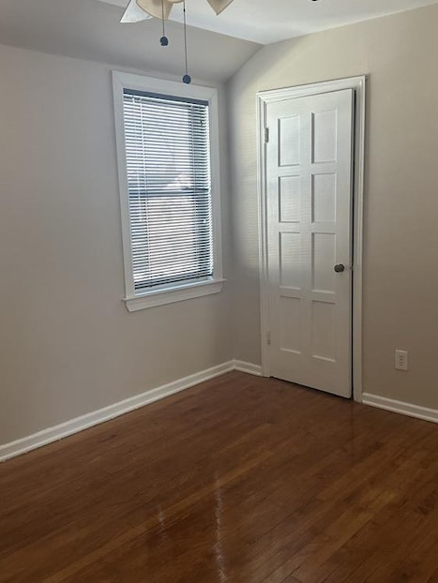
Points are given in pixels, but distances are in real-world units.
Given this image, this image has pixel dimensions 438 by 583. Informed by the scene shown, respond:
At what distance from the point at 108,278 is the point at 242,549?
1.88 m

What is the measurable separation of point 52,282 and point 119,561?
64.4 inches

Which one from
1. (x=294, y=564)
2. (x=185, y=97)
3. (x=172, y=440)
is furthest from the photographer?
(x=185, y=97)

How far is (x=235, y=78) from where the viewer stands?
13.3 ft

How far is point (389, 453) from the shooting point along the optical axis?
2994 mm

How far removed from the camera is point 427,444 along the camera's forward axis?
3.07 m

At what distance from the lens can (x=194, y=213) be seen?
404 centimetres

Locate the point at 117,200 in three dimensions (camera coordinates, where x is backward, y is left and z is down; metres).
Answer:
(-3.48, 0.66, -0.59)

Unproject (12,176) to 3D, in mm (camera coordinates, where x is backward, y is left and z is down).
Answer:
(-2959, 1138, -634)

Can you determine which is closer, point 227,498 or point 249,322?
point 227,498

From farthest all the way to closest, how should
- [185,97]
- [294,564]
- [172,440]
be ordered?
[185,97]
[172,440]
[294,564]

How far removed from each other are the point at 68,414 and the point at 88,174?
150cm

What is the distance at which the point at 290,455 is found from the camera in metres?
3.01

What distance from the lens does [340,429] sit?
3.29 metres

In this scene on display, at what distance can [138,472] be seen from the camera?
9.48 feet

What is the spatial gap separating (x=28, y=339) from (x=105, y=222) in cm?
87

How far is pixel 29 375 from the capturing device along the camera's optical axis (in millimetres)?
3158

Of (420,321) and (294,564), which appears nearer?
(294,564)

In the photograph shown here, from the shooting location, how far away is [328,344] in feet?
12.4

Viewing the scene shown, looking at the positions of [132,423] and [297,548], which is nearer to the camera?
[297,548]

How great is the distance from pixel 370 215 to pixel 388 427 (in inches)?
52.4

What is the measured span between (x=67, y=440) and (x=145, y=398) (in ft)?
2.21

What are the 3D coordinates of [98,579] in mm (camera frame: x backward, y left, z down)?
(-2105, 464, 1114)
